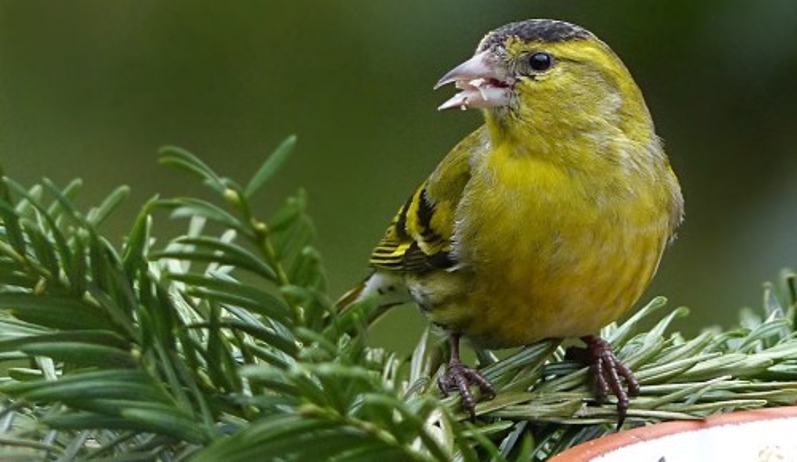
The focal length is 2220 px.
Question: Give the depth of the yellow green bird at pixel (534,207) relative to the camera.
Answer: 399 mm

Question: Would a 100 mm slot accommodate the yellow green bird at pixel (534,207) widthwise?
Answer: yes

